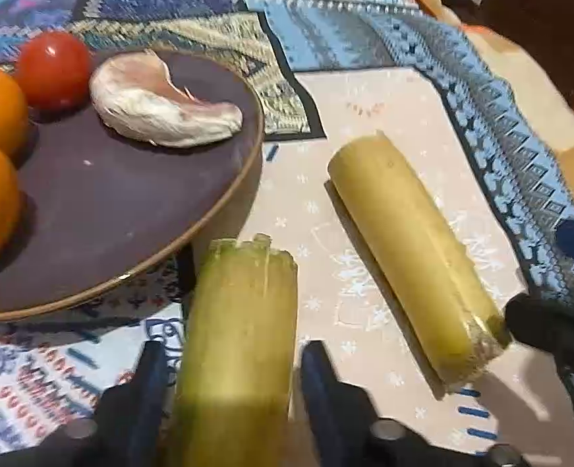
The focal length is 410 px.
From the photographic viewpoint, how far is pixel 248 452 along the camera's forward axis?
0.332 ft

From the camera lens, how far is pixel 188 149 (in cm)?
18.1

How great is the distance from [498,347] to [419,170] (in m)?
0.112

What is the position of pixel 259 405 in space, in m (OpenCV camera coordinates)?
(-0.007, 0.050, 0.112)

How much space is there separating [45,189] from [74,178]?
0.015 m

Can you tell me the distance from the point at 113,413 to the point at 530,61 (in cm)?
43.8

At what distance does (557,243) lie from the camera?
15.4 centimetres

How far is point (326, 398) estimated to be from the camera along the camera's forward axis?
9.4 centimetres

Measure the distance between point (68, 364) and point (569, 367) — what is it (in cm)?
17.0

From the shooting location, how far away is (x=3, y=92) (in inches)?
6.08

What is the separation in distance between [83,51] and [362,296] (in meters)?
0.198

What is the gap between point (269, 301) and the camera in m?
0.131

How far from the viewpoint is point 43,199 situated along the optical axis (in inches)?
6.47

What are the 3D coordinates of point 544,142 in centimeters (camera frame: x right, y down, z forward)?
(19.8, -7.0, 25.8)

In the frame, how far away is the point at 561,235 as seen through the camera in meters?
0.151

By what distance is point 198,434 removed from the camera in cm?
10.1

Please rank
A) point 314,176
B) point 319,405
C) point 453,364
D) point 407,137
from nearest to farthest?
point 319,405, point 453,364, point 314,176, point 407,137

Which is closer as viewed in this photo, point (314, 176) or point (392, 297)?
point (392, 297)

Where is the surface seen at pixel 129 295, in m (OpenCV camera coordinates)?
(-0.061, 0.024, 0.149)

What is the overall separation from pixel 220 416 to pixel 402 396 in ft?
0.242

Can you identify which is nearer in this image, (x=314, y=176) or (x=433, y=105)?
(x=314, y=176)

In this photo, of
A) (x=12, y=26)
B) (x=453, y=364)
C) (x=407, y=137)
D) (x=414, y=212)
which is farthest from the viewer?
(x=12, y=26)
